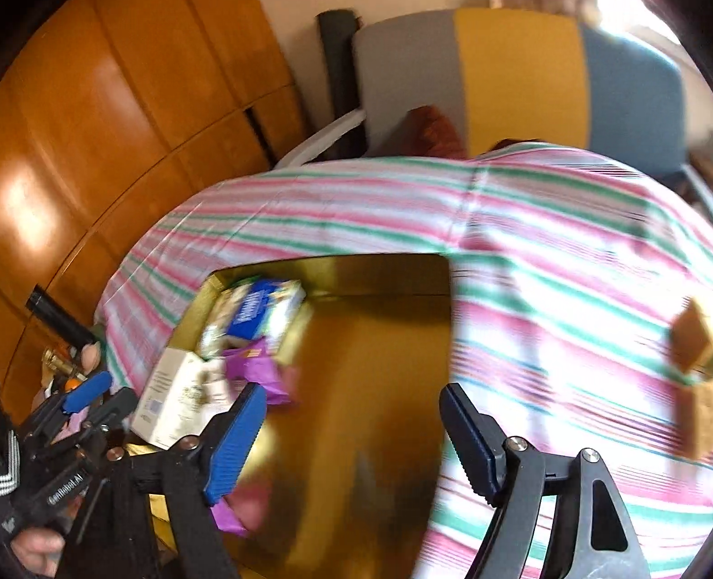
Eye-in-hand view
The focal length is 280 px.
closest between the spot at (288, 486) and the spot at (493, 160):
spot at (288, 486)
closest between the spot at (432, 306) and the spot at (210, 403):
spot at (210, 403)
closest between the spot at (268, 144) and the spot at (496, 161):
spot at (496, 161)
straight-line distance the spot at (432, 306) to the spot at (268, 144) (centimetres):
113.0
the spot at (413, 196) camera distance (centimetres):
37.0
